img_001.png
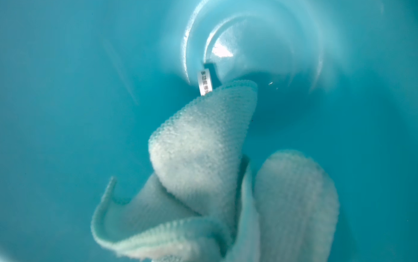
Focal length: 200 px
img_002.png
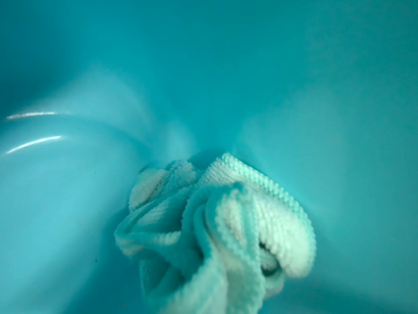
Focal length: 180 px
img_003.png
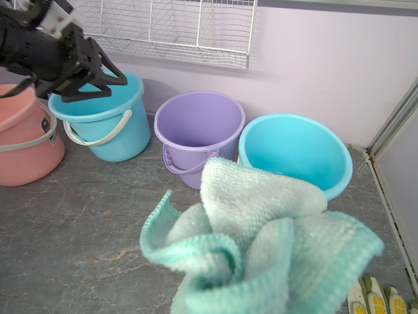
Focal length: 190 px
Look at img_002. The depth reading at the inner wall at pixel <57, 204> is 9.3 cm.
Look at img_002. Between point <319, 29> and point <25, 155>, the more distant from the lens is point <25, 155>.
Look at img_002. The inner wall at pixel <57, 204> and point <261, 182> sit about 10.9 cm from each other.
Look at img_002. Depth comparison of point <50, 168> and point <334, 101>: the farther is point <50, 168>.
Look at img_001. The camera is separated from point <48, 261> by 8.0 cm.
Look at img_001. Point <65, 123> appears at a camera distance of 8.9 cm.
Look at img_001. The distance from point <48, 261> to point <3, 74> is 6.6 cm.
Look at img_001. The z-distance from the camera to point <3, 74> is 7.5 cm.
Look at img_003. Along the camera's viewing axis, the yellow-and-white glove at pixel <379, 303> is 34.2 cm out.
